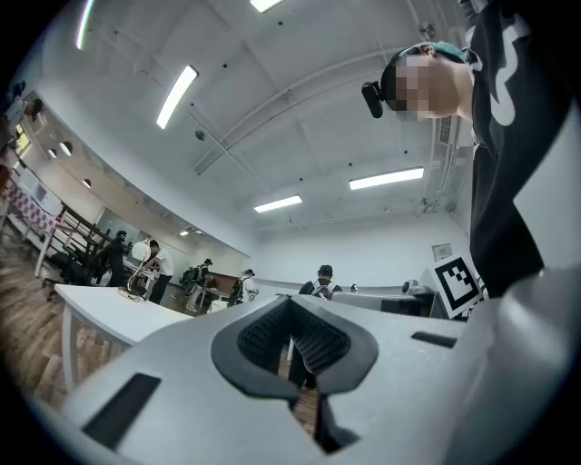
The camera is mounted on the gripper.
Which is more close to camera, the spot at pixel (233, 244) or the spot at pixel (268, 164)?
the spot at pixel (268, 164)

Let me know the depth of the spot at pixel (242, 202). In metres, please.
roughly 3.84 m

Is the spot at pixel (343, 204) nearer to the point the photo was taken from than the spot at pixel (277, 214)? Write 1 for yes and 0 for no.
1

dist the spot at pixel (343, 204) to the spot at pixel (268, 164)? In metres, please.
roughly 1.94 m

Give me the range from the camera to the spot at pixel (342, 152). In metres, please.
roughly 2.10 m

I need the actual distance from the spot at pixel (342, 152) to the spot at pixel (277, 214), not the on-screen one. In metres, please.
roughly 2.45 m

What's the camera's distance to the spot at pixel (209, 173)? In metres, please.
roughly 3.05 m

